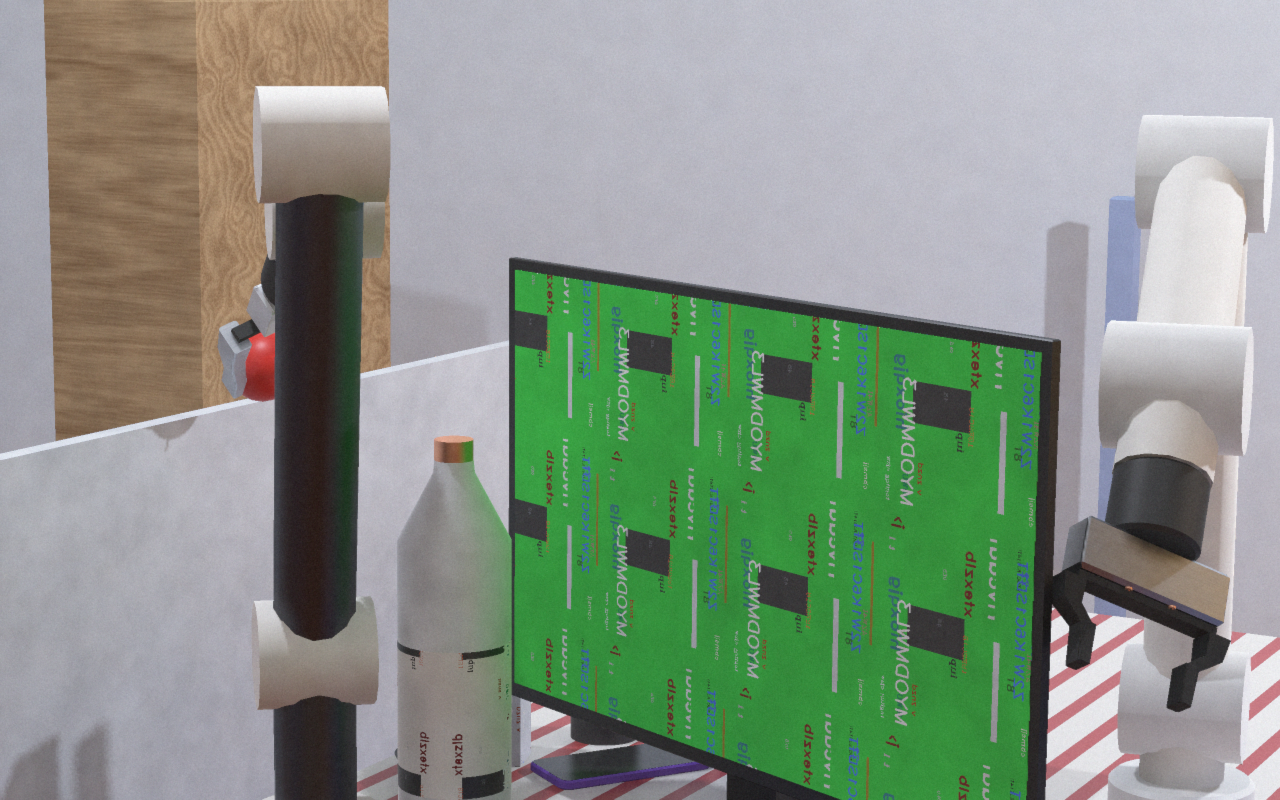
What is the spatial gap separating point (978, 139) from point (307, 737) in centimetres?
264.2

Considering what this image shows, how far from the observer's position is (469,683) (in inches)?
79.42

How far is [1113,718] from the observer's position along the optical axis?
240.9 cm

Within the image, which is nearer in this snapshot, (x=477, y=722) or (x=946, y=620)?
(x=946, y=620)

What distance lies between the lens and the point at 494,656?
2.03m

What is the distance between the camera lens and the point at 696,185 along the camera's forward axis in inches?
177.41

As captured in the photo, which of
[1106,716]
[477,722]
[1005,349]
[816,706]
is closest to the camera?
[1005,349]

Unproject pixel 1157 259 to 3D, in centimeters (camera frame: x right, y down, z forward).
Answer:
(36.8, -10.0, 189.8)

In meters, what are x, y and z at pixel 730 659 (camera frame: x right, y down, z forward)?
(0.067, 0.191, 1.963)

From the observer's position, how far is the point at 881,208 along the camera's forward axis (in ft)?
14.61

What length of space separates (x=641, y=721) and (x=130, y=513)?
1.794 feet

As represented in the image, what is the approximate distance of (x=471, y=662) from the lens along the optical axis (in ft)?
6.61

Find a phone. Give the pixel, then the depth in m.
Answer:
(611, 766), 2.224 m

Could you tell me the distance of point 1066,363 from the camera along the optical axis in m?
4.43

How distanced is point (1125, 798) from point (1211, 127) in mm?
528

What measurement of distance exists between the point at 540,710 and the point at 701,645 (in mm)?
463

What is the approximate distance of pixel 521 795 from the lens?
217.2cm

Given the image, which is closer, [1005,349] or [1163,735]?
[1005,349]
